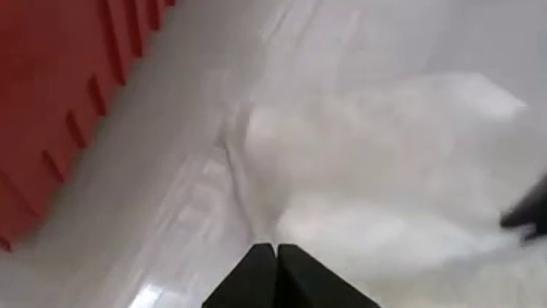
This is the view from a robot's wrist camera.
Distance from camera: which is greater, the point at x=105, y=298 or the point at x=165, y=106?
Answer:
The point at x=165, y=106
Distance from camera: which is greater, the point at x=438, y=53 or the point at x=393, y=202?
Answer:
The point at x=438, y=53
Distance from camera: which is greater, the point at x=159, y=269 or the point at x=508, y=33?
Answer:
The point at x=508, y=33
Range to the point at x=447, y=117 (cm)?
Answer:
Around 46.0 centimetres
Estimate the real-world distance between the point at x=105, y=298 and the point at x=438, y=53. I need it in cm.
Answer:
Around 38.2 centimetres
